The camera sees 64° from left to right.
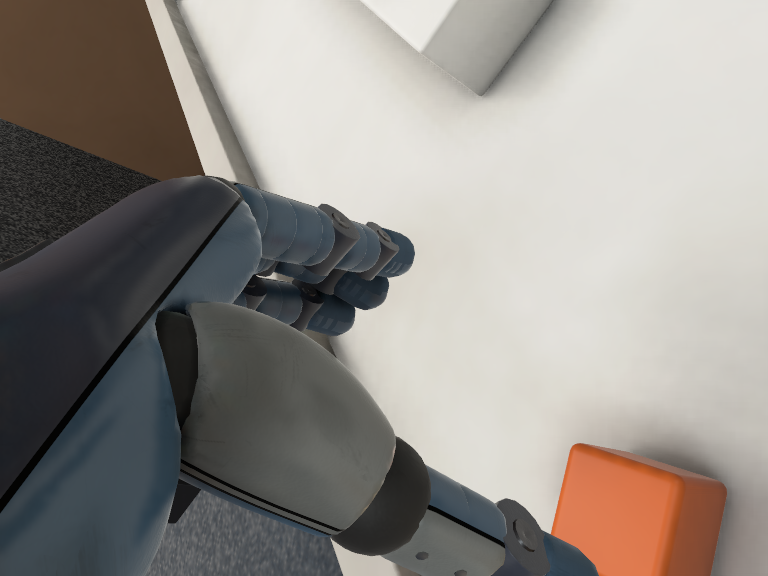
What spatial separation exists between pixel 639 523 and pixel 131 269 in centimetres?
14.4

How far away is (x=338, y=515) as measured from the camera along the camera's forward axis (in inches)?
3.43

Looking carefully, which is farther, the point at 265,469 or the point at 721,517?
the point at 721,517

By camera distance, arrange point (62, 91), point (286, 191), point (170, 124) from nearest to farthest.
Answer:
point (286, 191) → point (62, 91) → point (170, 124)

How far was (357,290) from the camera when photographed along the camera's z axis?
7.29 inches

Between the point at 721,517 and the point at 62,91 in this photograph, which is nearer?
the point at 721,517

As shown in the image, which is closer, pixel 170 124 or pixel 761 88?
pixel 761 88

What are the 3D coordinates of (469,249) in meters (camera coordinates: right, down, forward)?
(0.039, -0.018, 0.280)

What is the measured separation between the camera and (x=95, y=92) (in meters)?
2.220

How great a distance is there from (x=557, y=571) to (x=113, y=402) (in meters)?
0.082

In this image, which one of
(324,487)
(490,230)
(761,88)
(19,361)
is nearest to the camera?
(19,361)

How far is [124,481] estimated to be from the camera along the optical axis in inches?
2.54

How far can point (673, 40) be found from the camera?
0.756 ft

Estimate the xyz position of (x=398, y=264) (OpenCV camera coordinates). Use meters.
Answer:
(0.004, -0.007, 0.178)

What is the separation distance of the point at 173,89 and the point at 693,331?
2.426 meters

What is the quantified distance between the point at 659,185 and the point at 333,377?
17.7 centimetres

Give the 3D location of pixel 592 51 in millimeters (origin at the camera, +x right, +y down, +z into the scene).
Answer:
(88, -100, 258)

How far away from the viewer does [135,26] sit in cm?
213.3

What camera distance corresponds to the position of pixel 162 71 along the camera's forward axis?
7.419ft

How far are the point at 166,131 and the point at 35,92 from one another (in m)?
0.456

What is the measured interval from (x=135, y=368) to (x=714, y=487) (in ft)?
0.537

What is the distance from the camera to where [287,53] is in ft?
1.579

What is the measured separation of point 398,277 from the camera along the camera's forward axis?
0.312 metres
